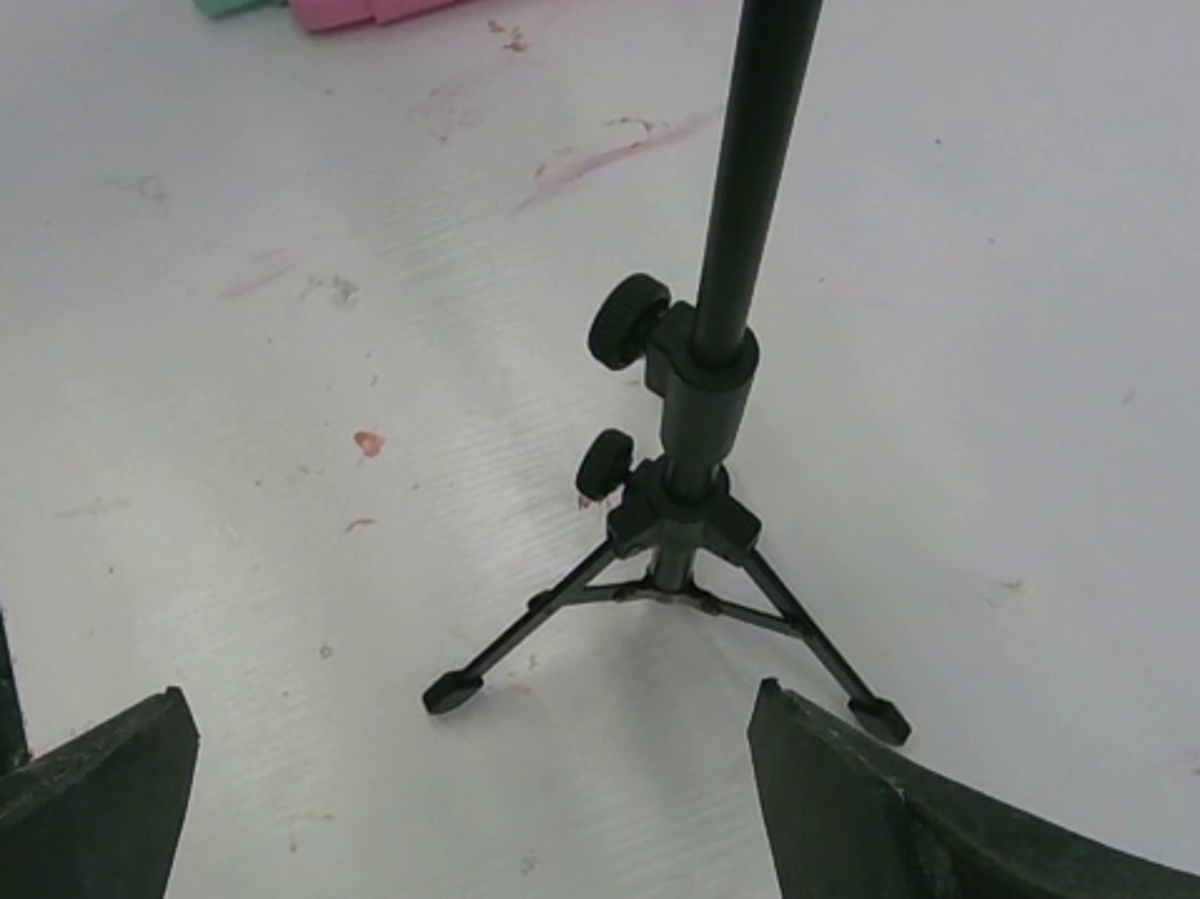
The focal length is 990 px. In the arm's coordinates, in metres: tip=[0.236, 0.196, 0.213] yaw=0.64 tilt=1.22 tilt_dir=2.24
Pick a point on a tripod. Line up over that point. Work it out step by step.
Tripod: pixel (680, 512)
Where the gripper would land: (535, 843)
Error right in the picture ~ 0.045 m
Error up in the picture ~ 0.077 m
Picture right, in the arm's axes = (cos(yaw), sin(yaw)) = (cos(0.64), sin(0.64)) = (0.802, 0.597)
Picture up, in the arm's axes = (-sin(yaw), cos(yaw)) = (-0.597, 0.802)
Move = error right * picture right + error up * picture up = 0.045 * (0.802, 0.597) + 0.077 * (-0.597, 0.802) = (-0.010, 0.089) m
Target = tip + move = (0.236, 0.196) + (-0.010, 0.089) = (0.226, 0.285) m
Distance to move = sqrt((-0.010)**2 + 0.089**2) = 0.090 m
Lined up already (within 0.02 m)? 0.090 >= 0.02, so no
